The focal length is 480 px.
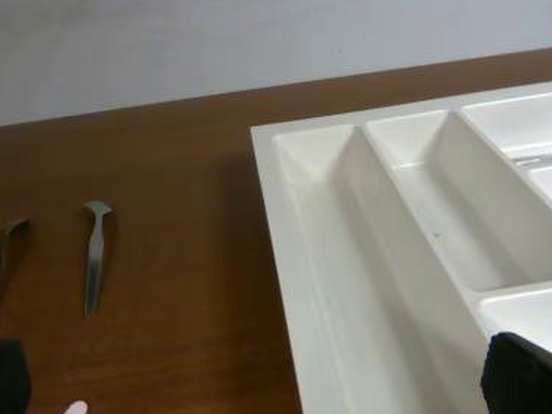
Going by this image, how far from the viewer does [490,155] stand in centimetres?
36.1

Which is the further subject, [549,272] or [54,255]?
[54,255]

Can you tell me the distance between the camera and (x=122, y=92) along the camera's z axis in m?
0.58

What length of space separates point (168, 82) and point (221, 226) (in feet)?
0.89

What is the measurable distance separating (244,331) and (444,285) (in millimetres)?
123

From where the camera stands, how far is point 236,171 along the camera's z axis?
0.45 m

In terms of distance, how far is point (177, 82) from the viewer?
0.58 meters

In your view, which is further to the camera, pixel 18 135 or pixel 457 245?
pixel 18 135

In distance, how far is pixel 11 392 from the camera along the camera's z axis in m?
0.09

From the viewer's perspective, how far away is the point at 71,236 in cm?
39.6

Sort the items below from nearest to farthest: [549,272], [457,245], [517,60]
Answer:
[549,272] → [457,245] → [517,60]

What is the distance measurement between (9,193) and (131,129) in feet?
0.49

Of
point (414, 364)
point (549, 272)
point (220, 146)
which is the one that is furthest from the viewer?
point (220, 146)

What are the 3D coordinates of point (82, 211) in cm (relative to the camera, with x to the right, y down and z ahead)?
(-17.3, 0.4, 42.4)

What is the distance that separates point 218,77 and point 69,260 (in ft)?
1.01

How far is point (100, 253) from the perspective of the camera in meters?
0.38

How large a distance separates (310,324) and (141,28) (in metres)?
0.43

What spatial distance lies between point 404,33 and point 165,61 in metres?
0.29

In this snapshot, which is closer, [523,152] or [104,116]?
[523,152]

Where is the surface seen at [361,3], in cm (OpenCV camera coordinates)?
(10.0, -23.9, 56.0)

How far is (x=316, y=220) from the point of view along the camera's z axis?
1.287ft

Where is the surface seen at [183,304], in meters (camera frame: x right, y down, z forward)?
(-0.063, 0.066, 0.326)

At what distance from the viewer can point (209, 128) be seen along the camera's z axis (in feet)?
1.74
